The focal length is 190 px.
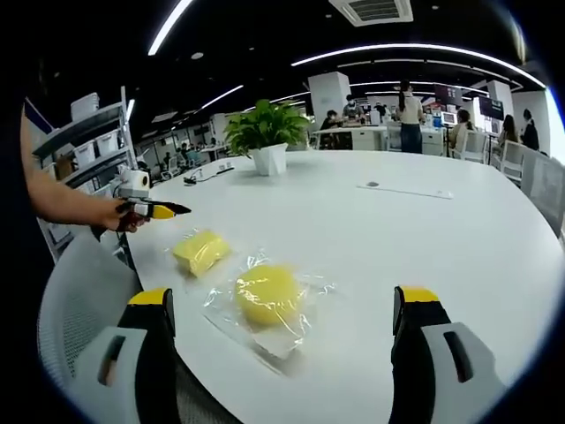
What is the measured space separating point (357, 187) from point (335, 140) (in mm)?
3355

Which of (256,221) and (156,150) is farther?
(156,150)

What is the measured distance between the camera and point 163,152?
5.554m

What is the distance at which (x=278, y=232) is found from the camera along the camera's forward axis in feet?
1.263

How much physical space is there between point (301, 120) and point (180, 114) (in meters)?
6.346

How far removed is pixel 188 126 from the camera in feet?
18.699

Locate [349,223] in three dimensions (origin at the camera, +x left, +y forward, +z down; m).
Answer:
(-0.134, 0.366, 0.030)

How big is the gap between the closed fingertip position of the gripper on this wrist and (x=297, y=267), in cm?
16.1

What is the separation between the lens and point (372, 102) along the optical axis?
212.28 inches

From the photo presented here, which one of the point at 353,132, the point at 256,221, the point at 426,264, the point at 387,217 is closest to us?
the point at 426,264

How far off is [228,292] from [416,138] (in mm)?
2846

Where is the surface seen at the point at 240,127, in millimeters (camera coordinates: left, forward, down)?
(179, 703, -333)

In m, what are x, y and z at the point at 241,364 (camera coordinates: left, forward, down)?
(0.047, 0.147, 0.172)

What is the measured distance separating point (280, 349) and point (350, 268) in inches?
6.03

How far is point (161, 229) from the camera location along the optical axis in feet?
1.668

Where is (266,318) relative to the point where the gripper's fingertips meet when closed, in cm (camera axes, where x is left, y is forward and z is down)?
(3.2, 5.9, 7.1)

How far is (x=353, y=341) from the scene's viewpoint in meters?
0.153

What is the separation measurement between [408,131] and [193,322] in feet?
9.511

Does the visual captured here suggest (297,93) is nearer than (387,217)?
No

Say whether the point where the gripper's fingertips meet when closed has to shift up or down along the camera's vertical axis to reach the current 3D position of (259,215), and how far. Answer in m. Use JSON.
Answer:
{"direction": "up", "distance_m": 0.038}

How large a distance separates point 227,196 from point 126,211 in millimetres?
387

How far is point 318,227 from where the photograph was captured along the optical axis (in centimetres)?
37.5

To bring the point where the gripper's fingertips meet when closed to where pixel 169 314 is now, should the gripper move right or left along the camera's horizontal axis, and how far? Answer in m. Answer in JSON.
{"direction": "left", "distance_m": 0.074}

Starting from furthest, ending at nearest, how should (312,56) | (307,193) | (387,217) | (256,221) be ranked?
(312,56)
(307,193)
(256,221)
(387,217)

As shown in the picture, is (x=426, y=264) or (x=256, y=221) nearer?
(x=426, y=264)

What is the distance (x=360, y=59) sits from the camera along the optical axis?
351.6cm

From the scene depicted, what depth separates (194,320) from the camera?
0.207 metres
